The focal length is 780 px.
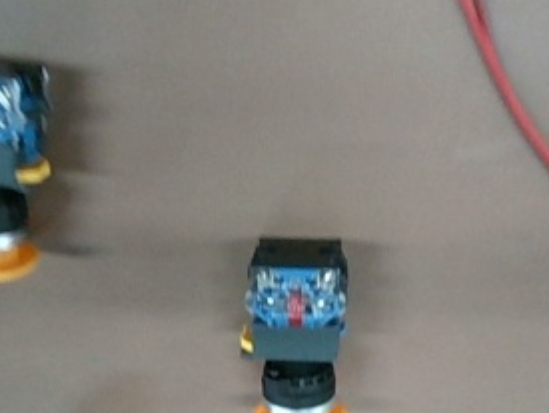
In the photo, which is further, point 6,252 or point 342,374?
point 342,374

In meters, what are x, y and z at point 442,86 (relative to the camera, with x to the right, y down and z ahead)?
(0.059, -0.041, 0.273)

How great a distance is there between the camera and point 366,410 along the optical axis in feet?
1.071

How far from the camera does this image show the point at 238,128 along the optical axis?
11.26 inches

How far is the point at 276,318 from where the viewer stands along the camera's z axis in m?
0.281

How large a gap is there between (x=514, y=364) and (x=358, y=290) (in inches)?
2.81

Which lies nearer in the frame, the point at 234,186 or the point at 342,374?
the point at 234,186

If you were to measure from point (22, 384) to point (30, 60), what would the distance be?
144 mm

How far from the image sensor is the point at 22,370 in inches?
13.23

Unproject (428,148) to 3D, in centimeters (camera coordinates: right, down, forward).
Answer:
(5.6, -2.1, 28.2)

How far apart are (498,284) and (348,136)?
0.083 metres

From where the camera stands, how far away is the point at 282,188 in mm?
293

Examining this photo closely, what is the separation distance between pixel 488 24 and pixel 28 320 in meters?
0.216

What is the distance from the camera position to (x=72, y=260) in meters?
0.313

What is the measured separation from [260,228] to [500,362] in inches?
4.41

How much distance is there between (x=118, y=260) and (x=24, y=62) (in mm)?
84

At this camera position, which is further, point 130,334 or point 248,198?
point 130,334

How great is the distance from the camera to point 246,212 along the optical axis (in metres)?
0.298

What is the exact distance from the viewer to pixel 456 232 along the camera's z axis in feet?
0.960

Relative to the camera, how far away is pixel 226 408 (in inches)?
13.11

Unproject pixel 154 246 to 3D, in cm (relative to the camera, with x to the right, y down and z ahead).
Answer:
(-4.8, 1.6, 30.7)
